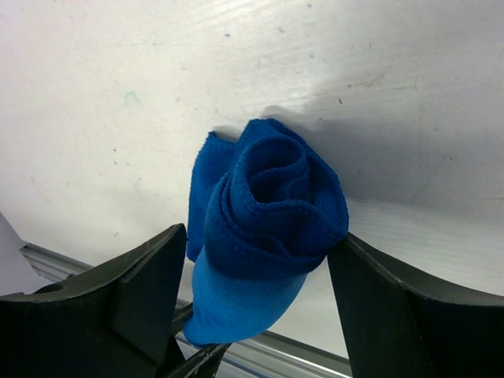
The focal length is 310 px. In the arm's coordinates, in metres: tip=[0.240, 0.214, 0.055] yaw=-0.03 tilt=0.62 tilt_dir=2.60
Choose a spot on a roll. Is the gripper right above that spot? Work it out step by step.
Roll: pixel (272, 205)
Spot straight below the gripper: (255, 231)
Offset right in the picture ≈ 0.018 m
Offset up in the picture ≈ 0.033 m
Picture right, in the arm's axes = (cos(yaw), sin(yaw)) = (cos(-0.03), sin(-0.03)) = (1.000, -0.030)
Picture up, in the arm's axes = (-sin(yaw), cos(yaw)) = (0.030, 1.000)
Move = offset right × picture right + offset up × picture up = 0.018 × (1.000, -0.030) + 0.033 × (0.030, 1.000) = (0.019, 0.032) m
Target = tip + move = (0.240, 0.214) + (0.019, 0.032) = (0.259, 0.246) m
Length of the move = √(0.019² + 0.032²) = 0.037 m
Lined up (within 0.02 m)? 0.037 ≥ 0.02, so no
